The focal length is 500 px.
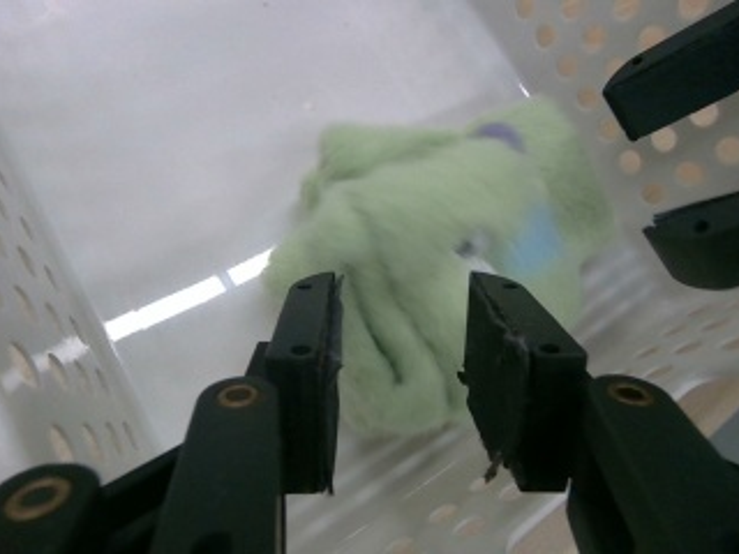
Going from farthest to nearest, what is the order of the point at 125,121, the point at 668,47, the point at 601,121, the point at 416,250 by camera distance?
the point at 601,121 → the point at 125,121 → the point at 668,47 → the point at 416,250

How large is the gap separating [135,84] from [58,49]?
2.7 cm

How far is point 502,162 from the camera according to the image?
0.451ft

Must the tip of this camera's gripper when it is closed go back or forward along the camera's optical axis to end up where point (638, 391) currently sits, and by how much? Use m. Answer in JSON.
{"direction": "back", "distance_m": 0.053}

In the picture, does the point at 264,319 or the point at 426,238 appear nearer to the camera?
the point at 426,238

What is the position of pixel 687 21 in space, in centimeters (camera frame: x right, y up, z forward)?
(10.2, 8.2, 16.0)

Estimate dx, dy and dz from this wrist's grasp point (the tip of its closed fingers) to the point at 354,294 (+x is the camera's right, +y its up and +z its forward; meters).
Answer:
(-0.012, 0.003, 0.009)

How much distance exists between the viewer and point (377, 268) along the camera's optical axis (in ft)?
0.408

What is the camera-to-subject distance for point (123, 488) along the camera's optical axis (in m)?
0.062

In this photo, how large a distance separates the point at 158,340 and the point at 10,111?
0.288 feet

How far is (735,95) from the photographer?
15.8 cm

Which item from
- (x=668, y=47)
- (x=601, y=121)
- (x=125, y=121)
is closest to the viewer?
(x=668, y=47)

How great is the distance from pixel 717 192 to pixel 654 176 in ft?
0.073

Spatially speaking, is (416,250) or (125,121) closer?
(416,250)

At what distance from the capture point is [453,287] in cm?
12.7

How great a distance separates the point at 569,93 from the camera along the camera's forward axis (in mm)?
206

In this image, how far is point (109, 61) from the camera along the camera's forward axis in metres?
0.170

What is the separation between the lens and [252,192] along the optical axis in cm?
17.1

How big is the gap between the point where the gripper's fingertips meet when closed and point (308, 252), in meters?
0.027

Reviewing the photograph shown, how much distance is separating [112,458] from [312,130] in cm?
12.9

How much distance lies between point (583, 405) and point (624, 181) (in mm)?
168

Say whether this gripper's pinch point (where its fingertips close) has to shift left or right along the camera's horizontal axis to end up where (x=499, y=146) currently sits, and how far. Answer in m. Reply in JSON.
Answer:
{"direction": "right", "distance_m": 0.027}

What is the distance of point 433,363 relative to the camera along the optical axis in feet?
0.414

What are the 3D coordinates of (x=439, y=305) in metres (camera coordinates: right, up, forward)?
(0.017, -0.007, 0.125)

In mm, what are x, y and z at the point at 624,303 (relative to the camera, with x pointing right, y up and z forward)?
(102, -11, 200)

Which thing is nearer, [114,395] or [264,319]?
[114,395]

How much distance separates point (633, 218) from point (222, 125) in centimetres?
16.5
